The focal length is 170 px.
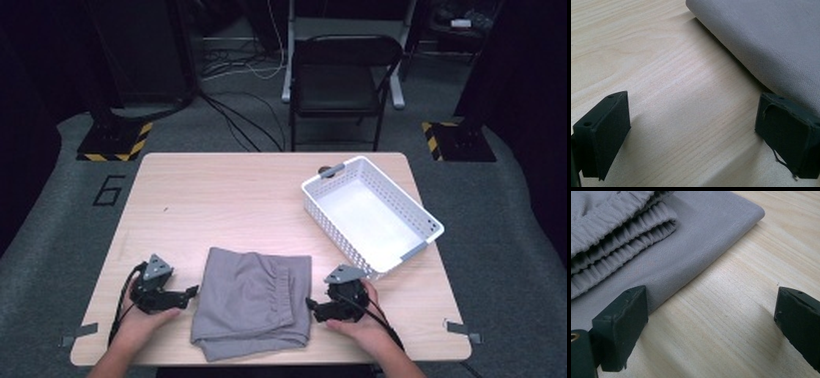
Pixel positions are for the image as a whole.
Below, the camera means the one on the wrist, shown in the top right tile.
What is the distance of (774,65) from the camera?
0.101m

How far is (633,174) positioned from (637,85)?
0.056 metres

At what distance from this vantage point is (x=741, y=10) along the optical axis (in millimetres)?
122

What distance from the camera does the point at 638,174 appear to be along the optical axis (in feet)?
0.288

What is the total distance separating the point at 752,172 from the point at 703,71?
0.070 metres

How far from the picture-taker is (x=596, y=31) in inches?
5.25

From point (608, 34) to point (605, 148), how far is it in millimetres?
106

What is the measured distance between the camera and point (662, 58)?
0.411 ft

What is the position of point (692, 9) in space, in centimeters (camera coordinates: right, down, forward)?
(-0.3, -6.7, 13.5)

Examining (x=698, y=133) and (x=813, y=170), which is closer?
(x=813, y=170)

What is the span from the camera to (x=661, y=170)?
3.54 inches

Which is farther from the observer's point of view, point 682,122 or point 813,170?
point 682,122

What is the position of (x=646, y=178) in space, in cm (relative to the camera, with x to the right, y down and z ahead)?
(-2.6, 4.5, 8.7)

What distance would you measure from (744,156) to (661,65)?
0.080m

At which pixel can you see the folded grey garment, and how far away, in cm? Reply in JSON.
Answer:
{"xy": [783, 43], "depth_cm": 10.8}

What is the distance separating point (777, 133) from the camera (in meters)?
0.079

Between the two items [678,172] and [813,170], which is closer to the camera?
[813,170]

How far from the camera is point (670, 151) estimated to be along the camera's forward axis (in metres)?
0.095
